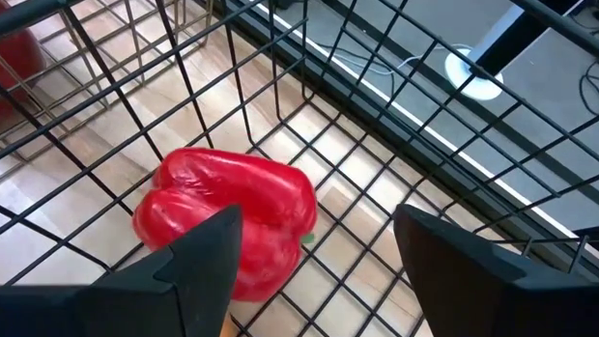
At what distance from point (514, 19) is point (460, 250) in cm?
149.3

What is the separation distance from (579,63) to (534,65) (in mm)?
305

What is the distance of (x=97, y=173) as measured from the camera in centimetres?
19.4

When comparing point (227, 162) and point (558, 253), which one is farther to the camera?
point (558, 253)

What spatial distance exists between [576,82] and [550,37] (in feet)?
0.962

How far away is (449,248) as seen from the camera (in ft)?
0.250

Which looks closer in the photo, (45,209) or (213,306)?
(213,306)

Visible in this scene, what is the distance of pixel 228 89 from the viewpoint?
0.777ft

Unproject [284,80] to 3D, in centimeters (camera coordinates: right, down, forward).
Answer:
(-1.2, -6.9, 24.7)

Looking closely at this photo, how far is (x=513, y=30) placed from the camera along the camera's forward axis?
121.4 cm

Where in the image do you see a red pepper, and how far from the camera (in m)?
(265,204), 0.136 m

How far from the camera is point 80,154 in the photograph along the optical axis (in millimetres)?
197

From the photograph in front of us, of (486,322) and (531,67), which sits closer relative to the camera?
(486,322)

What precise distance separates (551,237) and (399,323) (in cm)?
12.3

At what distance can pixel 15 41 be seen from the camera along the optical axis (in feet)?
0.544

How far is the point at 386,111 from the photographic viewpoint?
21.6 centimetres

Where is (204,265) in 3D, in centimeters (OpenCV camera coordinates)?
(-2.2, 2.2, 7.1)

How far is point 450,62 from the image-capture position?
4.665ft
